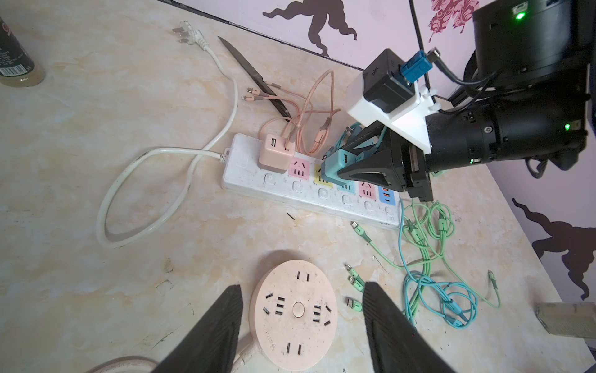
1. Horizontally speaking, is the white power strip seen at (367, 205) right of the tool tip?
A. No B. Yes
B
2. Depth of the white power strip seen at (367, 205) from the viewer?
A. 339 millimeters B. 536 millimeters
A
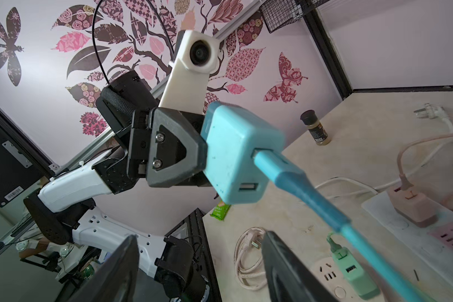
3. Horizontally speaking, is the teal plug seen at (356, 276) right of the tool tip?
A. Yes B. No
A
4. Depth of the white power strip seen at (327, 273) from the viewer?
A. 140 millimeters B. 308 millimeters
B
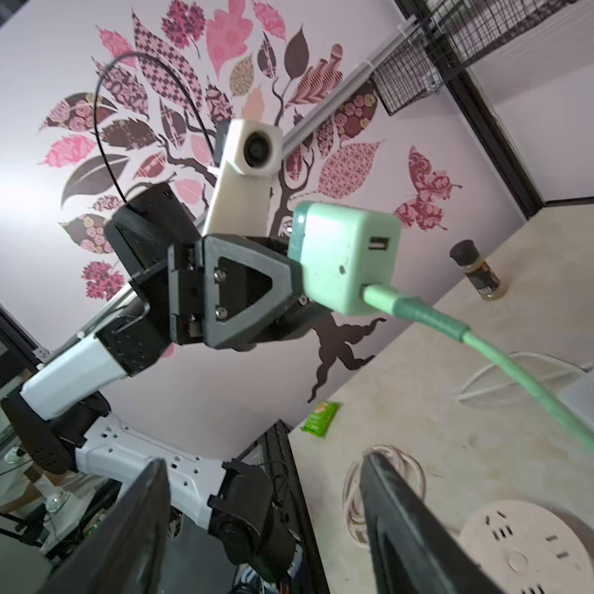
5. Horizontally speaking, is the mint green plug seen at (345, 242) right of the tool tip?
A. Yes B. No
A
6. Depth of the mint green plug seen at (345, 242) from the viewer?
A. 892 millimeters B. 132 millimeters C. 472 millimeters D. 249 millimeters
B
